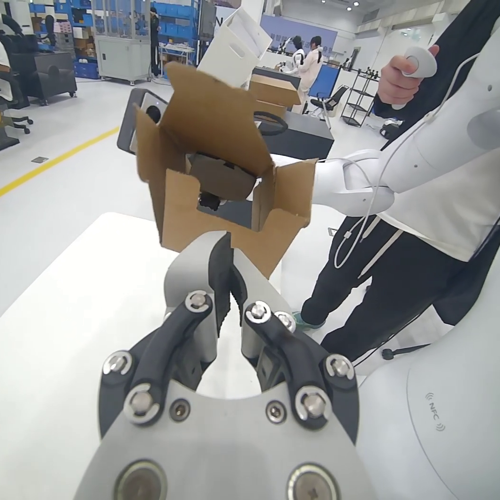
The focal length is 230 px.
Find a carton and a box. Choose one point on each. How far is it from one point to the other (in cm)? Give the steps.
Carton: pixel (274, 94), depth: about 96.8 cm
Box: pixel (240, 42), depth: about 88.6 cm
Gap in the image plane: about 22.8 cm
Depth gap = 96.8 - 88.6 = 8.2 cm
Total distance = sqrt(gap in the image plane^2 + depth gap^2) = sqrt(22.8^2 + 8.2^2) = 24.2 cm
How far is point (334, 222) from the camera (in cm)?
220.0
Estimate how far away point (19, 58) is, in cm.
277.9
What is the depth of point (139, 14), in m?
4.46
